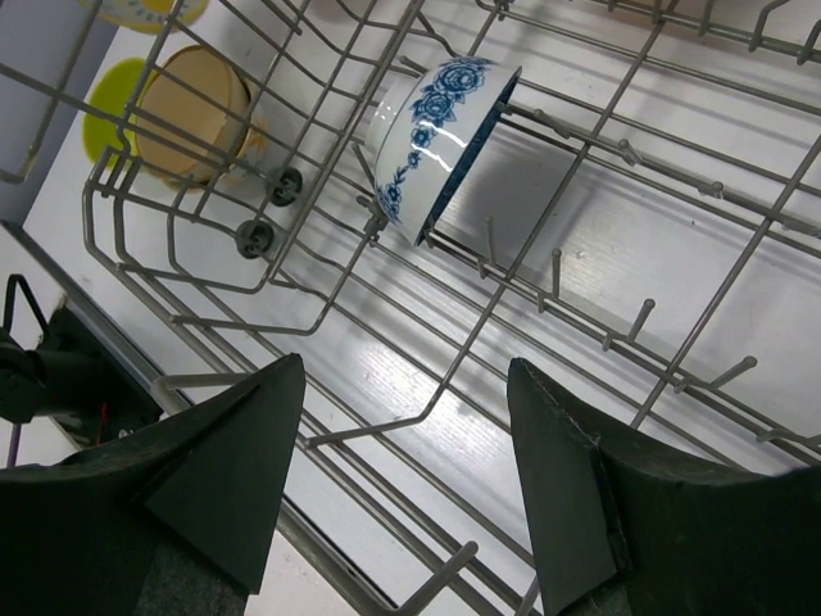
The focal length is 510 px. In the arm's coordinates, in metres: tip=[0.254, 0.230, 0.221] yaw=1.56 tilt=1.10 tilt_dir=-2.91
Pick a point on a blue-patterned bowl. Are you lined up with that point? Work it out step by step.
Blue-patterned bowl: pixel (431, 125)
Spot straight below the gripper: (546, 382)
Offset right in the picture: about -0.025 m
Offset up in the picture: about 0.124 m
Picture right, in the arm's axes = (cos(yaw), sin(yaw)) = (cos(1.56), sin(1.56)) = (0.011, 1.000)
Picture up, in the arm's axes = (-sin(yaw), cos(yaw)) = (-1.000, 0.011)
Move = offset right * picture right + offset up * picture up = -0.025 * (0.011, 1.000) + 0.124 * (-1.000, 0.011) = (-0.124, -0.024) m
Goal = tip + move = (0.254, 0.230) + (-0.124, -0.024) = (0.130, 0.206) m
Distance to move = sqrt((-0.124)^2 + (-0.024)^2) = 0.126 m
Lined up (within 0.02 m)? 0.126 >= 0.02, so no
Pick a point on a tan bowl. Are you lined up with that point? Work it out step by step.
Tan bowl: pixel (193, 64)
Spot straight below the gripper: (546, 382)
Offset right in the picture: about -0.266 m
Offset up in the picture: about 0.262 m
Picture right, in the arm's axes = (cos(yaw), sin(yaw)) = (cos(1.56), sin(1.56)) = (0.011, 1.000)
Picture up, in the arm's axes = (-sin(yaw), cos(yaw)) = (-1.000, 0.011)
Move = offset right * picture right + offset up * picture up = -0.266 * (0.011, 1.000) + 0.262 * (-1.000, 0.011) = (-0.265, -0.263) m
Goal = tip + move = (0.254, 0.230) + (-0.265, -0.263) = (-0.011, -0.033) m
Distance to move = sqrt((-0.265)^2 + (-0.263)^2) = 0.373 m
Lined up (within 0.02 m)? 0.373 >= 0.02, so no
